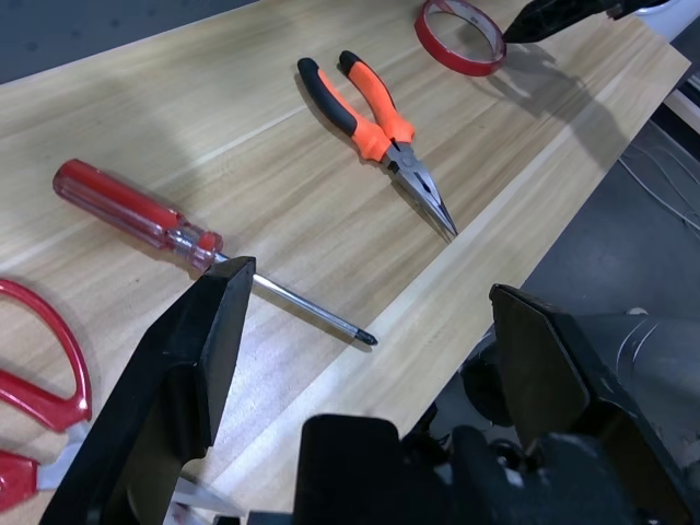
(1) The orange-handled pliers near 372,104 vs the red-handled screwdriver near 132,213, which is nearer the lens? Use a full sentence.
Solution: Comparing the orange-handled pliers near 372,104 and the red-handled screwdriver near 132,213, the smaller distance from the camera belongs to the red-handled screwdriver.
